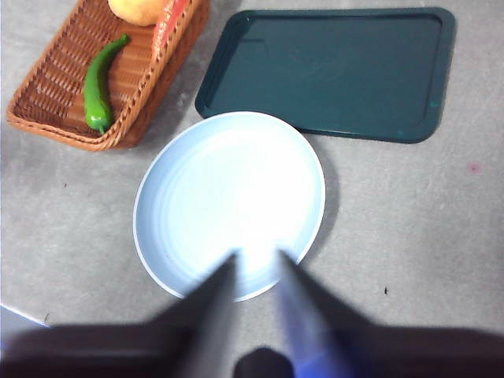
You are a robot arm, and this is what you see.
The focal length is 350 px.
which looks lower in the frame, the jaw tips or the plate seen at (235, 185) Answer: In the frame, the jaw tips appear lower than the plate seen at (235, 185).
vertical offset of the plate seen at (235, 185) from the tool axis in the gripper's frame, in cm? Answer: The gripper's vertical error to the plate seen at (235, 185), expressed in its own frame, is 6.2 cm down.
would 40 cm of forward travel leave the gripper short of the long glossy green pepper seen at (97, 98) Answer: No.
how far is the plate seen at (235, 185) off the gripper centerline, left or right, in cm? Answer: Roughly 2.5 cm left.
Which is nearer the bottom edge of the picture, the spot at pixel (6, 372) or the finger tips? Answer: The spot at pixel (6, 372) is nearer the bottom of the picture than the finger tips.
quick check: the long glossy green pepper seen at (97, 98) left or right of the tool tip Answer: It's left for the long glossy green pepper seen at (97, 98).
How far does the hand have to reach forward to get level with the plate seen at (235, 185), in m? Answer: 0.248 m along the approach axis.
